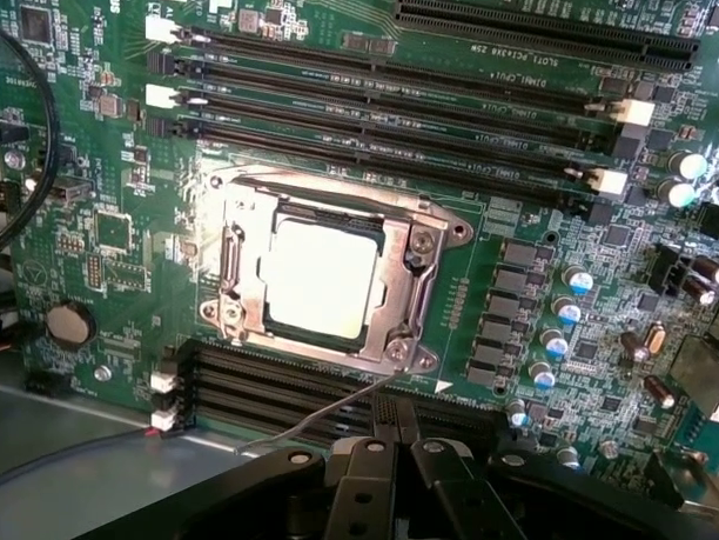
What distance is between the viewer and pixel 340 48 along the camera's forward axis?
15.6cm

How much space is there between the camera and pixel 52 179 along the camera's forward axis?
17.0 centimetres

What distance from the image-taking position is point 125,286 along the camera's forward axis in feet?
0.67

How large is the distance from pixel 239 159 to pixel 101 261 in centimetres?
8.2

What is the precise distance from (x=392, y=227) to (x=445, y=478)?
94mm

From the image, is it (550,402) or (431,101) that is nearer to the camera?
(431,101)

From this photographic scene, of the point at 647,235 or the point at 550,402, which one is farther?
the point at 550,402

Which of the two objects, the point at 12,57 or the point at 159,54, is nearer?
the point at 159,54

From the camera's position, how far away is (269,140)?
6.62 inches

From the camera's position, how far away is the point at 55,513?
0.564 ft

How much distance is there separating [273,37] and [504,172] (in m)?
0.09

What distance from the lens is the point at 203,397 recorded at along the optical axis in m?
0.21

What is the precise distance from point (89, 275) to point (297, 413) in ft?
0.36

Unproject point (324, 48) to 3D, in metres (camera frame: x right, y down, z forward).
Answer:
(-0.012, -0.075, 0.157)

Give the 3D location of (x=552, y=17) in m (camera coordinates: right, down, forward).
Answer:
(0.058, -0.076, 0.138)

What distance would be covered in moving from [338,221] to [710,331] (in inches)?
5.60

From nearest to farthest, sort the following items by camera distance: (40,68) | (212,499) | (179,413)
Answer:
(212,499)
(40,68)
(179,413)

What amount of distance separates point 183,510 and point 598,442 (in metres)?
0.18

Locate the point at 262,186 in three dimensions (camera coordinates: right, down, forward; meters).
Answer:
(-0.036, -0.031, 0.173)

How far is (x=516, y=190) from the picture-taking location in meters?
0.16

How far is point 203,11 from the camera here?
0.524 ft

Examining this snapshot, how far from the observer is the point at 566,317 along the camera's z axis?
16.7 centimetres

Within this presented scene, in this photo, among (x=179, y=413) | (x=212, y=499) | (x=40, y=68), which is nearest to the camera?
(x=212, y=499)
